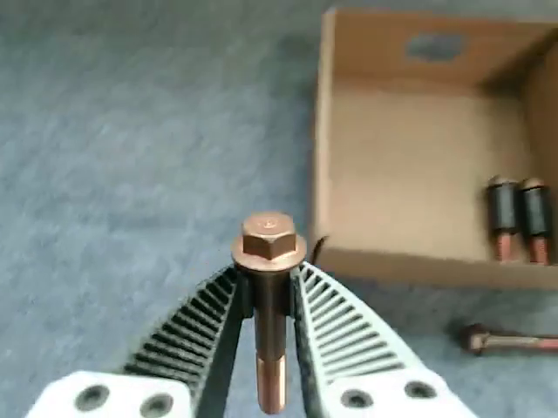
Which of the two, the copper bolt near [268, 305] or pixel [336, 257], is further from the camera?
Pixel [336, 257].
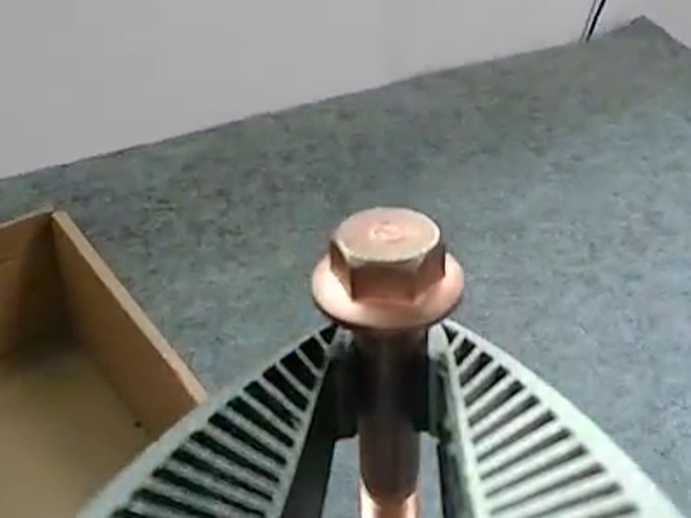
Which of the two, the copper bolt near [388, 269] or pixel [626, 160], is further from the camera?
Pixel [626, 160].
